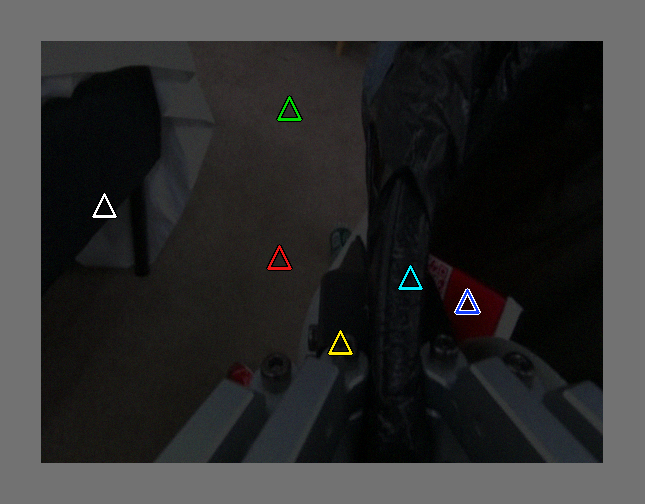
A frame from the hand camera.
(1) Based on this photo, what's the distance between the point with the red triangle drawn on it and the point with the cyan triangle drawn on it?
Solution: around 74.3 cm
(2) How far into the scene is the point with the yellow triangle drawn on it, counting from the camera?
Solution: around 9.5 cm
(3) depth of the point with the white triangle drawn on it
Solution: around 49.4 cm
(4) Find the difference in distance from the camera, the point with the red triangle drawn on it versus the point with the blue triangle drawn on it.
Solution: around 66.8 cm
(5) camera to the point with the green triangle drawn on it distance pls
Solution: around 125.4 cm
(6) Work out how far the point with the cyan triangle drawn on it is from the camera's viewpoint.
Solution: around 9.3 cm
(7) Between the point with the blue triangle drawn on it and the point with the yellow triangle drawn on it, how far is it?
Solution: around 8.9 cm
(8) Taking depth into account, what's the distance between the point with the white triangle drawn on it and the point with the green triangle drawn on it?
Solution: around 85.2 cm
